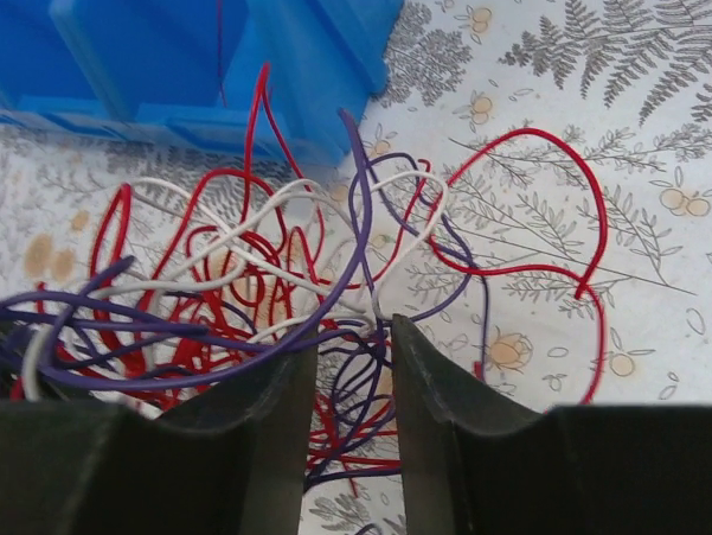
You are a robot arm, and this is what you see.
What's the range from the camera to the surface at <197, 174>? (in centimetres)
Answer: 34.0cm.
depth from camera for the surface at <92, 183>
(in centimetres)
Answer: 39.5cm.
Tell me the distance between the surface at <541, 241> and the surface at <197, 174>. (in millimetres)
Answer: 243mm.
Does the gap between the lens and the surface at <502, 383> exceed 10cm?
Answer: Yes.
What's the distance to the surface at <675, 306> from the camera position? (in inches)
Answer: 7.6in.
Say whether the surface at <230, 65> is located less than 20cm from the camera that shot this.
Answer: No.
